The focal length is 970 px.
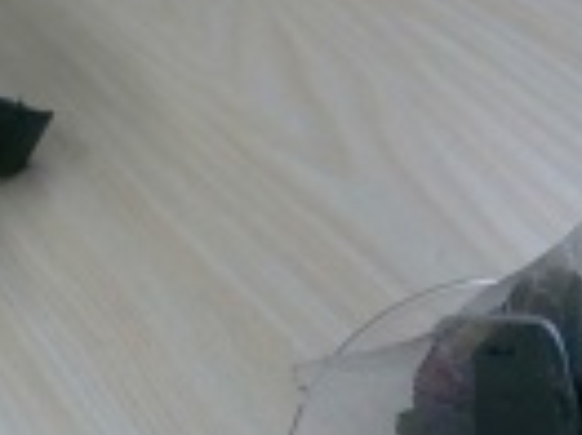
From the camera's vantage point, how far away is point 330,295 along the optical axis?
276 millimetres

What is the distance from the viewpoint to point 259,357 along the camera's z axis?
269 millimetres

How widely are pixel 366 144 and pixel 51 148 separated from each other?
0.099 metres

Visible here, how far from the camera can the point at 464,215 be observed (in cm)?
28.3

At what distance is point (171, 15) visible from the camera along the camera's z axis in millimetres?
354

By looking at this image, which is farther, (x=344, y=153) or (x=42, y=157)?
(x=42, y=157)

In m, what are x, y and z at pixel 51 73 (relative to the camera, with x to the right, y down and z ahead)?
(-0.076, -0.046, 0.348)

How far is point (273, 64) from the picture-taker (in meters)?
0.332

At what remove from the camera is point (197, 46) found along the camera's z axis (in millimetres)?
344

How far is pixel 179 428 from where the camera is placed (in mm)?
261

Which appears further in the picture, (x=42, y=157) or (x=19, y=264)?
(x=42, y=157)

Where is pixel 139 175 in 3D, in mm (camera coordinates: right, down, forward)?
(-44, -12, 316)

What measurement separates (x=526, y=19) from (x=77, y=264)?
16.3 cm

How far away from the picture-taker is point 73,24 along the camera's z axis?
361 mm

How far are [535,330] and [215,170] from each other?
20.7 cm

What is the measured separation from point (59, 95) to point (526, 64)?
15.1 centimetres

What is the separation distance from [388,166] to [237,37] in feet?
0.252

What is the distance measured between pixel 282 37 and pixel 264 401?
0.438ft

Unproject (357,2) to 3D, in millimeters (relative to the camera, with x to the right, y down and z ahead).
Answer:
(24, -73, 343)

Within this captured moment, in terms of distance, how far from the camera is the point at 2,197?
31.9 cm
